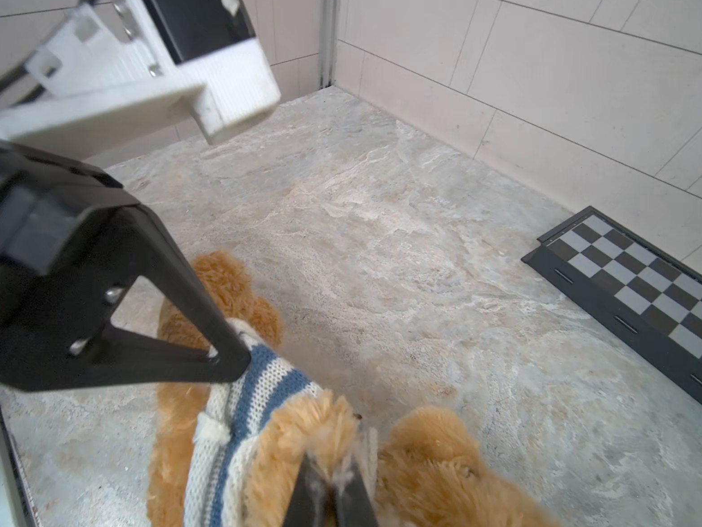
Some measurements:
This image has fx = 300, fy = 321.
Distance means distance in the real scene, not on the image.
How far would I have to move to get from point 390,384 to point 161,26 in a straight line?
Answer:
around 295 mm
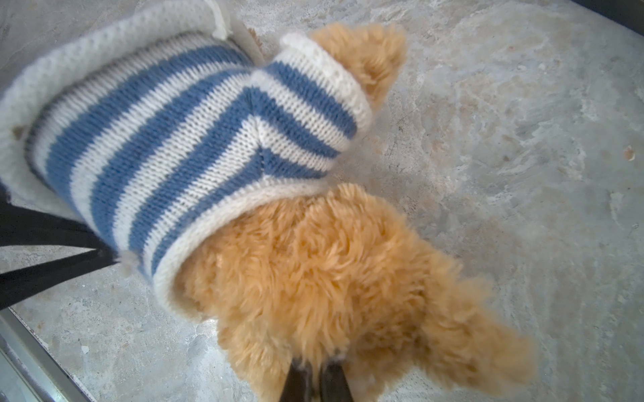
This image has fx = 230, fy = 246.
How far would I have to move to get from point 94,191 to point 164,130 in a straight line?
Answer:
around 34 mm
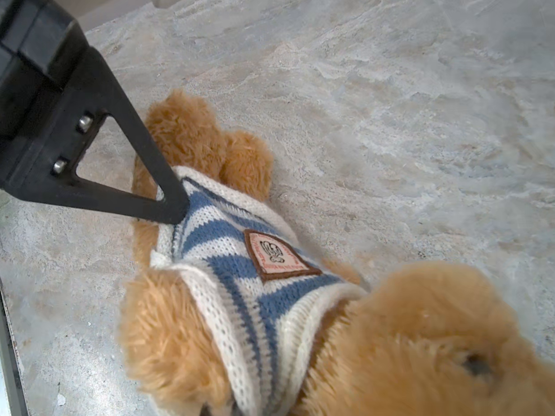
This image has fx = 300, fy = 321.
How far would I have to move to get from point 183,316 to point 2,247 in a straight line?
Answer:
around 280 mm
